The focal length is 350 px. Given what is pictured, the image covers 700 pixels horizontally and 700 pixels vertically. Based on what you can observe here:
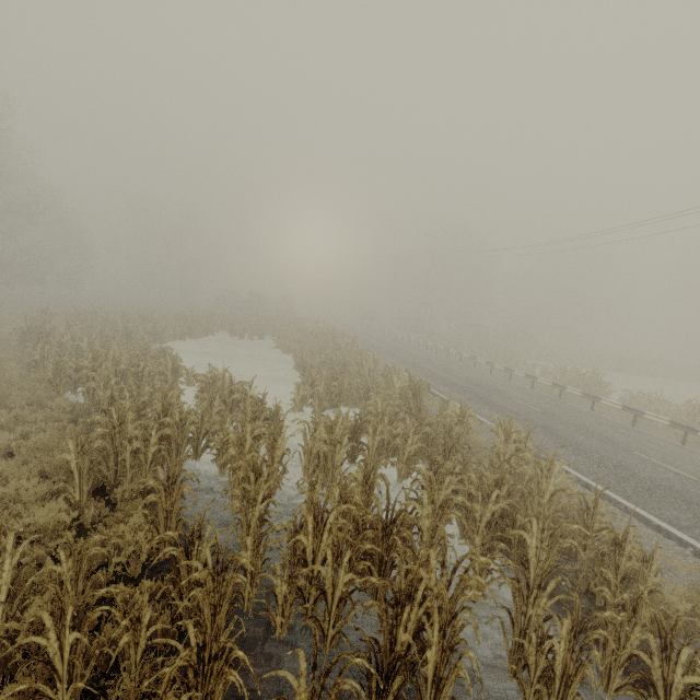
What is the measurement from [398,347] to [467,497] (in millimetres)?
25801

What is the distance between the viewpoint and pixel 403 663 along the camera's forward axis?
134 inches

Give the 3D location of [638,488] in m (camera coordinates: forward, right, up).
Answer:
(9.31, 7.67, -3.68)

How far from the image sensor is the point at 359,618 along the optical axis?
16.8 feet

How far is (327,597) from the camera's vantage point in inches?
175

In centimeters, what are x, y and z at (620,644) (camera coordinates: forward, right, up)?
(421, 326, -355)

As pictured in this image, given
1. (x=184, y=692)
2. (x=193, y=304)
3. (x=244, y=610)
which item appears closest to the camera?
(x=184, y=692)

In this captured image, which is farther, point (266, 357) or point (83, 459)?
point (266, 357)

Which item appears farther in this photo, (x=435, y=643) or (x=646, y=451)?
(x=646, y=451)

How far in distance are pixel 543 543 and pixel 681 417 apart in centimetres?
1512

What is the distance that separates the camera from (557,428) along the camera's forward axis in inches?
533

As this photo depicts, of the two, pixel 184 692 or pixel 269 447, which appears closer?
pixel 184 692

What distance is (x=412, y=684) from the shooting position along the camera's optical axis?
14.2 feet

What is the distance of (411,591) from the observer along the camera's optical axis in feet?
12.1

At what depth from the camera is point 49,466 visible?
7.36 meters

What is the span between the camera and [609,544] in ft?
16.8

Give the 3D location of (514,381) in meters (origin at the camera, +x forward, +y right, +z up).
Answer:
(23.89, 11.24, -2.13)

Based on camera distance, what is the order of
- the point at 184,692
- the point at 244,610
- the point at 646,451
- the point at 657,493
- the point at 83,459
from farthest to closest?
the point at 646,451
the point at 657,493
the point at 83,459
the point at 244,610
the point at 184,692

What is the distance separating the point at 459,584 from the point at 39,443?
8.84 metres
